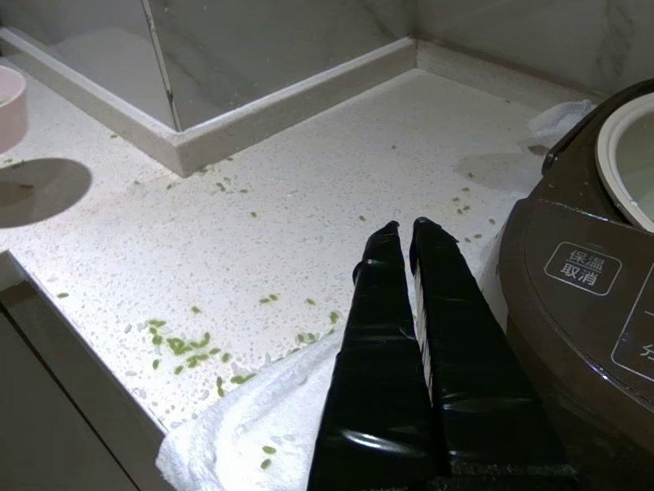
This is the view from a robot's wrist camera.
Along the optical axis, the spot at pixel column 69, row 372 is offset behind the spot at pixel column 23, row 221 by 9.3 centimetres.
